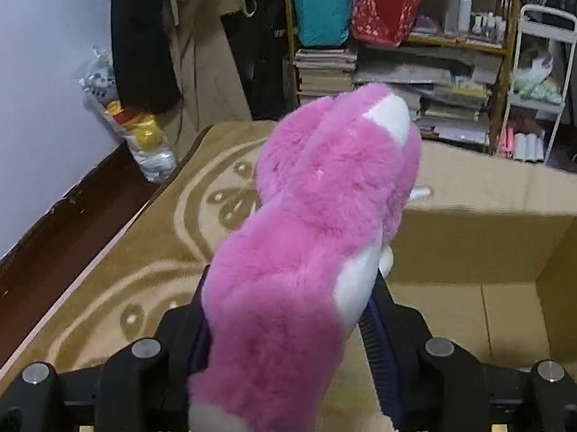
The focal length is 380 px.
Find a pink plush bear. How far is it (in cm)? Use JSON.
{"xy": [289, 286], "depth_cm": 7.9}
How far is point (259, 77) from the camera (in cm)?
123.5
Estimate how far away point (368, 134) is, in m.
0.090
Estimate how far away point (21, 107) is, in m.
0.878
